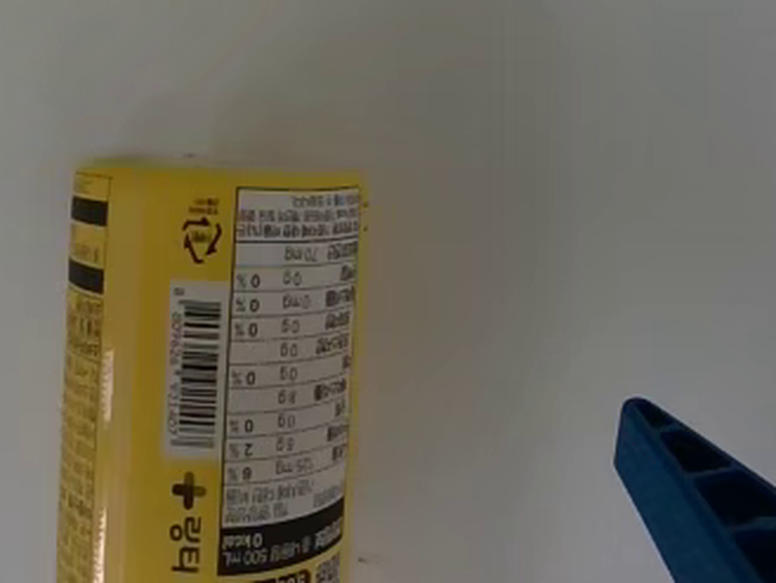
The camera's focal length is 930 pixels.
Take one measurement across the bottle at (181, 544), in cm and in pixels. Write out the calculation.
Real span ≈ 6.0 cm
Edge pixels: (56, 539), (348, 552)
Span in the image = √((348 − 56)² + (552 − 539)²) = 292 px
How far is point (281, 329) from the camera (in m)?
0.175
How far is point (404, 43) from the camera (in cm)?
22.4
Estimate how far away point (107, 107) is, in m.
0.245
